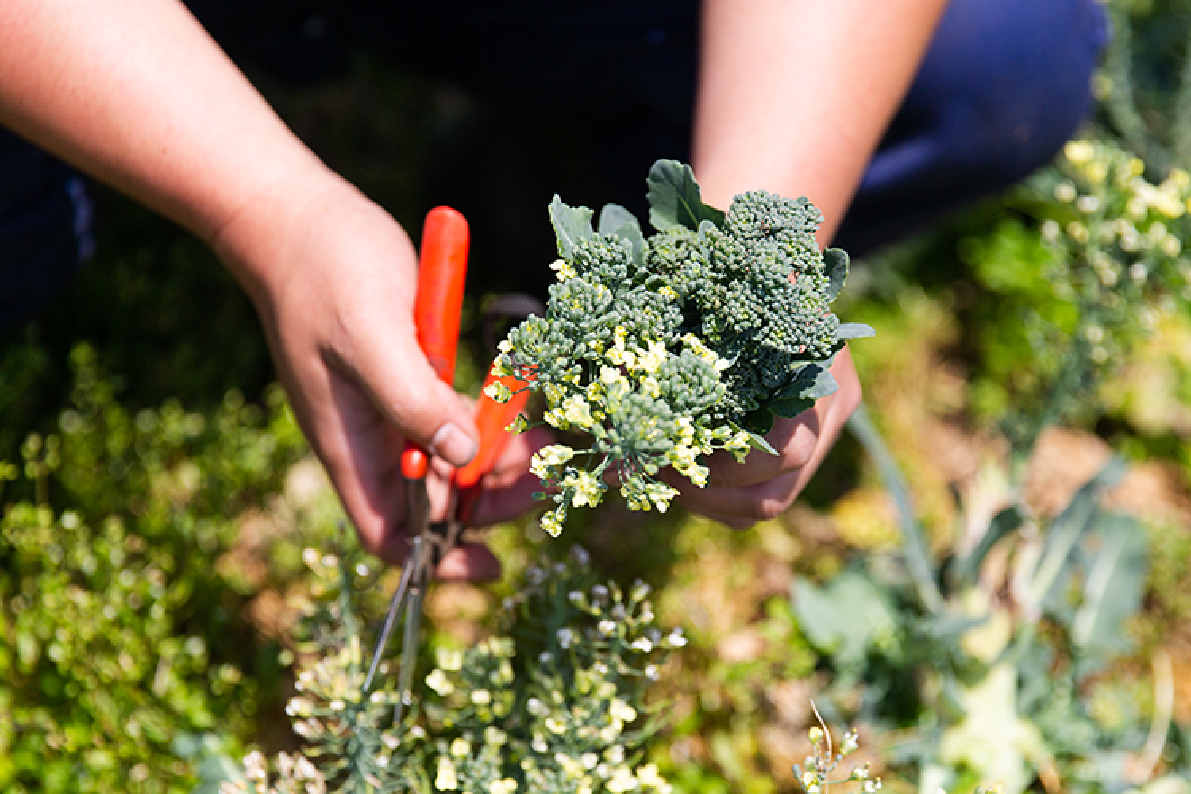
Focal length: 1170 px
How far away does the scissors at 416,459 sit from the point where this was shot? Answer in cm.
41.2 centimeters

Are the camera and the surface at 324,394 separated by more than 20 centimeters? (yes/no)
yes

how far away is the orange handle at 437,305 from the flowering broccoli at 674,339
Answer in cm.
10.9 centimeters

